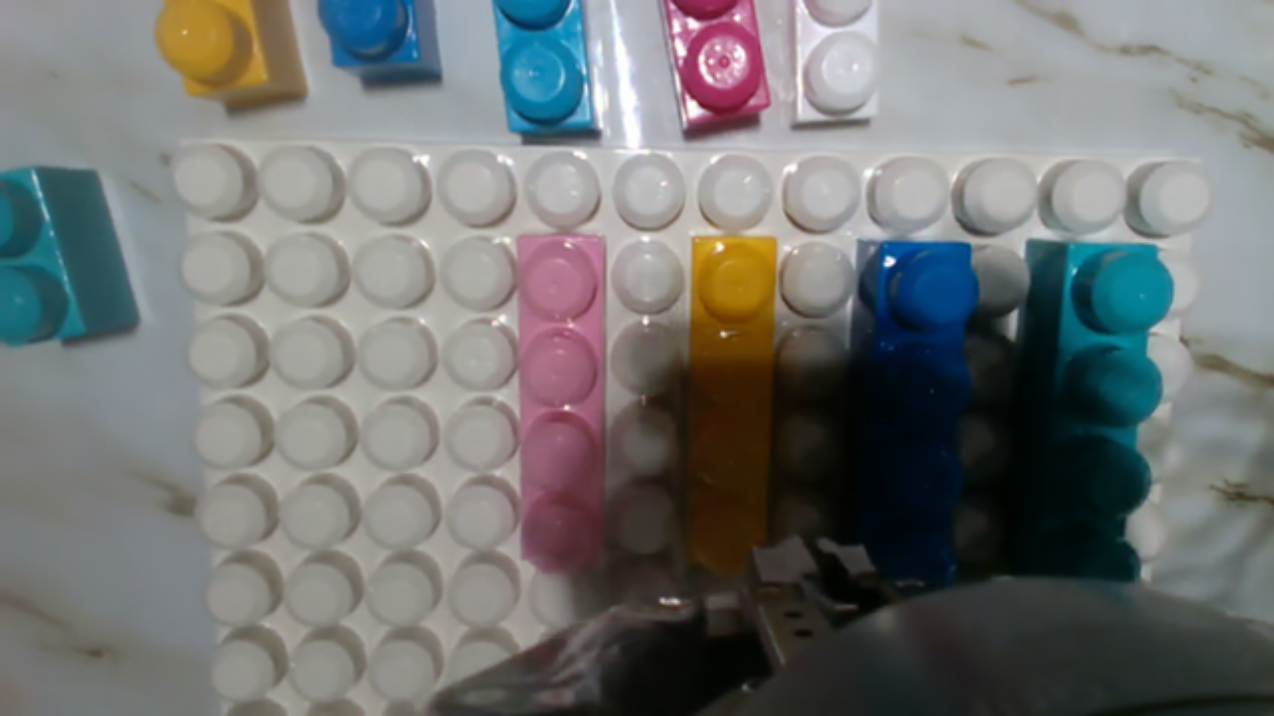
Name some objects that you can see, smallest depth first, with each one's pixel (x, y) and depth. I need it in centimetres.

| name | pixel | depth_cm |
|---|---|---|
| blue toy building block | [916, 305] | 29.7 |
| blue toy building block | [542, 46] | 30.2 |
| pink toy building block | [715, 44] | 30.4 |
| yellow toy building block | [231, 52] | 30.7 |
| blue toy building block | [1087, 380] | 30.7 |
| pink toy building block | [562, 295] | 32.1 |
| yellow toy building block | [733, 279] | 32.1 |
| white toy building block | [837, 46] | 32.4 |
| blue toy building block | [64, 275] | 33.5 |

